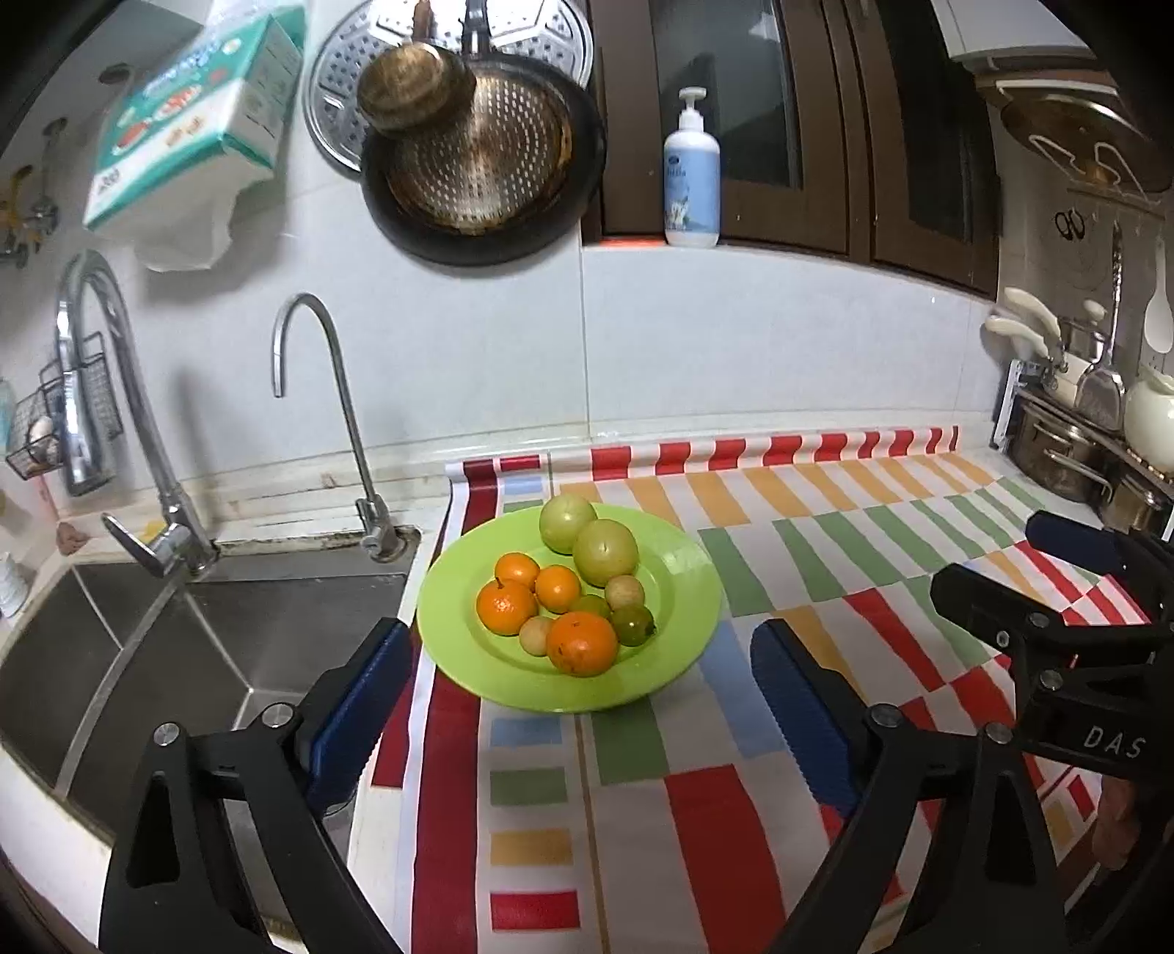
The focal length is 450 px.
sensor-to-green plate at (682, 588) distance:
32.1 cm
the orange at (580, 641) span across:
4.2 cm
Euclidean the orange at (580, 641)–the green plate at (682, 588):
10.5 cm
sensor-to-orange at (580, 641) distance:
24.9 cm
